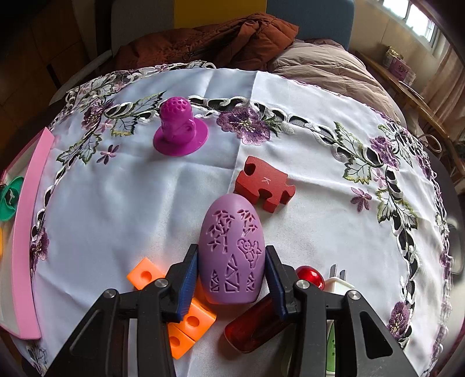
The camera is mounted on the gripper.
the lilac egg span across: 39 millimetres
camera proximity the embroidered white cloth vs the lilac egg: the lilac egg
3D distance between the embroidered white cloth at (x=365, y=210) and the lilac egg at (x=231, y=242): 143 millimetres
